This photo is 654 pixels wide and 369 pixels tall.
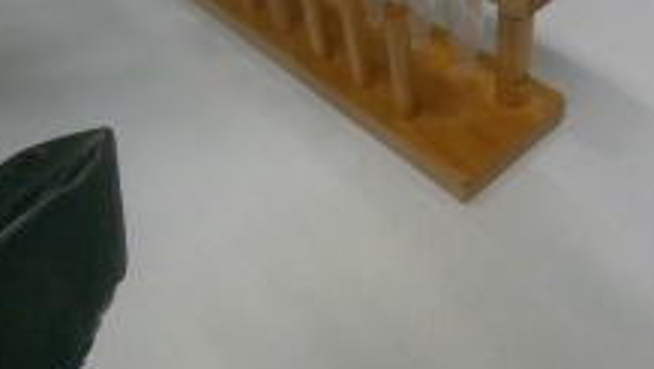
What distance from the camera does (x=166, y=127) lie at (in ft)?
1.072

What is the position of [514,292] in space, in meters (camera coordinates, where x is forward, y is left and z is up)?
(0.243, -0.070, -0.040)

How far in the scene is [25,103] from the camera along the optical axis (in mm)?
354

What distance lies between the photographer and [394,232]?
0.877 ft

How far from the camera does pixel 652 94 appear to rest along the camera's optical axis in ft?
0.962

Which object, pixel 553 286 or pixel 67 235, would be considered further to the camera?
pixel 553 286

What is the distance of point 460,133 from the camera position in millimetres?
276

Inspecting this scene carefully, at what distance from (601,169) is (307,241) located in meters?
0.128

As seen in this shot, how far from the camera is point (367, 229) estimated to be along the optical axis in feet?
0.888

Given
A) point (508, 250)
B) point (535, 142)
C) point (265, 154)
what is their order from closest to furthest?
point (508, 250), point (535, 142), point (265, 154)

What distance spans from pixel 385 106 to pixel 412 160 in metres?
0.029

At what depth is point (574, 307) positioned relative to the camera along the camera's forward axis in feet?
0.771

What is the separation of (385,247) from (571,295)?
7.3cm

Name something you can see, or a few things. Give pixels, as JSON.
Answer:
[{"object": "rack", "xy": [385, 13]}]

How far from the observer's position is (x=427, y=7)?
11.27 inches

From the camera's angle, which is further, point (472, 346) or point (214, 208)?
point (214, 208)

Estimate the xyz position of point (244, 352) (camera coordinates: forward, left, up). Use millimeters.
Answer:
(245, 29, -60)

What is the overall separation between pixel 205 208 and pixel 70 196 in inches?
8.54
